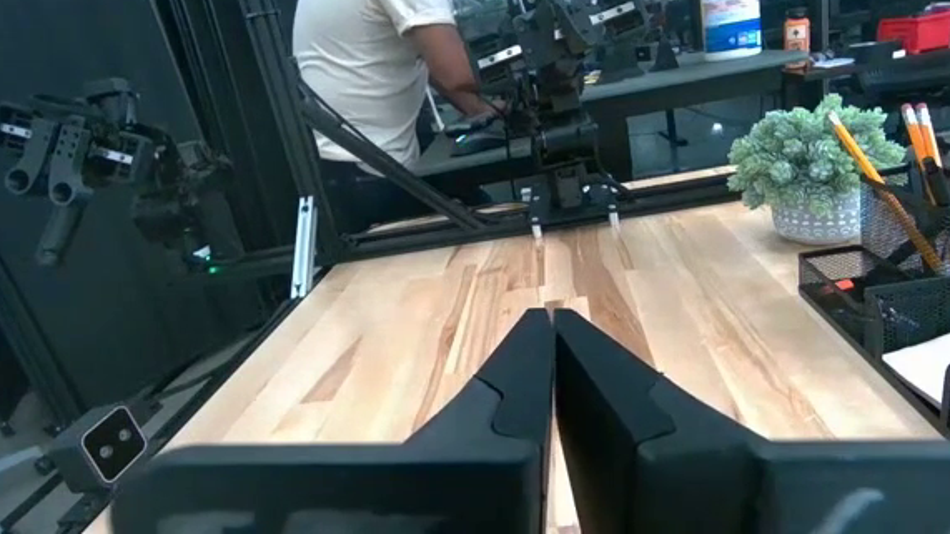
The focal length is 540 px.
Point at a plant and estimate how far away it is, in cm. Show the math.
Position in the image: (797, 168)
Edges: (777, 112), (841, 195)
Size in pixels = sqrt((841 - 777)^2 + (195 - 112)^2) = 105 px
True size ≈ 10.1 cm
Depth = focal length * true size / size in pixels = 540 * 10.1 / 105 = 51.9 cm
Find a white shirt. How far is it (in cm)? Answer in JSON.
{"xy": [368, 10], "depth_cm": 105.8}
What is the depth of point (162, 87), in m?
2.262
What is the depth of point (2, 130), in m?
0.621
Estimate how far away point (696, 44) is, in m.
1.261
